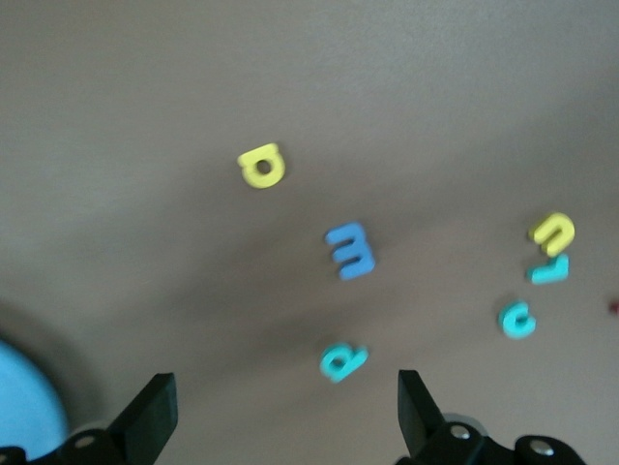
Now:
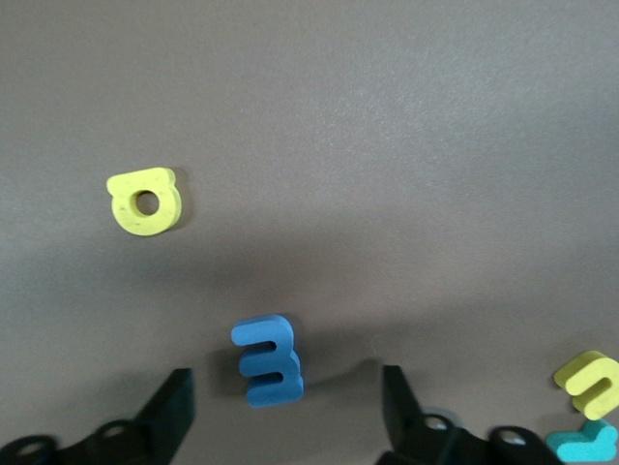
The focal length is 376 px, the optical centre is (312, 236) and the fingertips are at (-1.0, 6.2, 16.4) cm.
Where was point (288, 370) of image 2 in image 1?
[364, 254]
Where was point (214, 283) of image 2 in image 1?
[310, 208]
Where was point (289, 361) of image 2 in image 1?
[364, 249]
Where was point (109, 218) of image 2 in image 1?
[243, 180]
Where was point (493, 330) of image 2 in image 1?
[487, 209]
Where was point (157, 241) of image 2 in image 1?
[272, 189]
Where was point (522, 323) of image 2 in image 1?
[505, 201]
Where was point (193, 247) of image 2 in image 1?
[295, 189]
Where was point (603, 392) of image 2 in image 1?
[557, 238]
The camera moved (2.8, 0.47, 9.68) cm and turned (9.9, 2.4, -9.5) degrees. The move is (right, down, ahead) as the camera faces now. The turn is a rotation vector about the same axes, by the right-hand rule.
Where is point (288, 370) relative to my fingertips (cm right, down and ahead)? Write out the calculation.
Same point in image 1: (364, 254)
Lens distortion: small
With the camera's turn undone = (364, 254) rotated by (-9.9, -2.4, 9.5) degrees = (340, 327)
Disparity in x = 340 − 288 = 52 px
Pixels from centre = 340 − 312 = 28 px
Depth = (focal length × move right − pixels from centre × move ahead) / disparity = (376 × 2.8 − 28 × 9.68) / 52 = (1052.8 − 271.04) / 52 = 781.76 / 52 = 15.0 cm
Right of the camera = (x − centre x) × depth / focal length = (288 − 312) × 15.0 / 376 = -1.0 cm
Down from the camera = (y − centre y) × depth / focal length = (370 − 236) × 15.0 / 376 = 5.3 cm
From the fingertips = (right, down, depth) − fingertips = (-1.0, 5.3, 15.0) − (-1.0, 6.2, 16.4) = (0.0, -0.9, -1.4) cm
Between the fingers? yes
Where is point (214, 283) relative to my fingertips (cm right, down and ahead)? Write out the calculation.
Same point in image 1: (310, 208)
Lens distortion: small
With the camera's turn undone = (310, 208) rotated by (-9.9, -2.4, 9.5) degrees = (294, 272)
Disparity in x = 294 − 214 = 80 px
Pixels from centre = 294 − 312 = -18 px
Depth = (focal length × move right − pixels from centre × move ahead) / disparity = (376 × 2.8 − (-18) × 9.68) / 80 = (1052.8 − (-174.24)) / 80 = 1227.04 / 80 = 15.3 cm
Right of the camera = (x − centre x) × depth / focal length = (214 − 312) × 15.3 / 376 = -4.0 cm
Down from the camera = (y − centre y) × depth / focal length = (283 − 236) × 15.3 / 376 = 1.9 cm
From the fingertips = (right, down, depth) − fingertips = (-4.0, 1.9, 15.3) − (-1.0, 6.2, 16.4) = (-3.0, -4.3, -1.1) cm
Between the fingers? no
